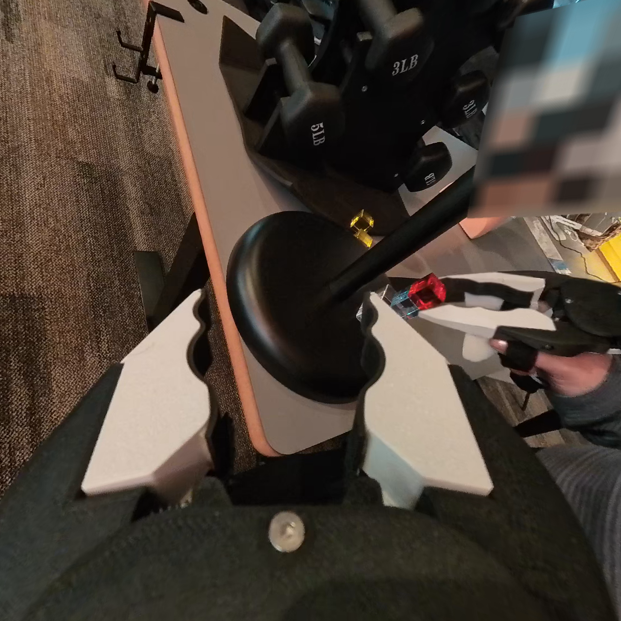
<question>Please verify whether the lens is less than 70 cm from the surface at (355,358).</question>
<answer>Yep.</answer>
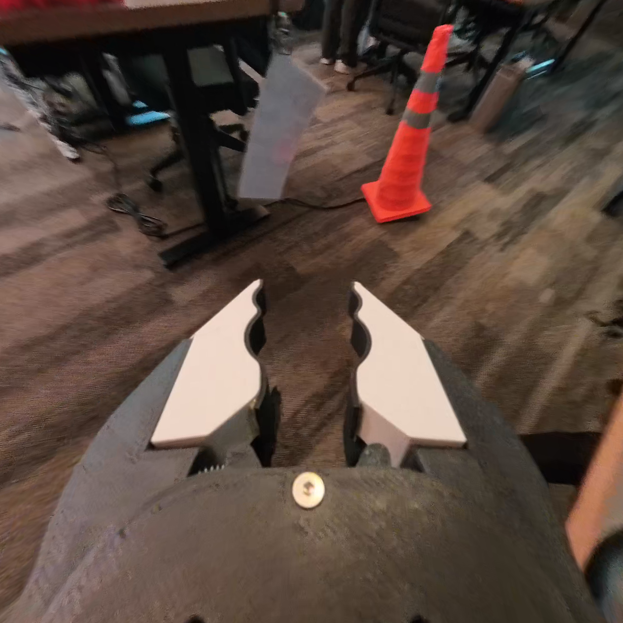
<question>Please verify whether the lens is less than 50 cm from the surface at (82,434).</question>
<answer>Nope.</answer>
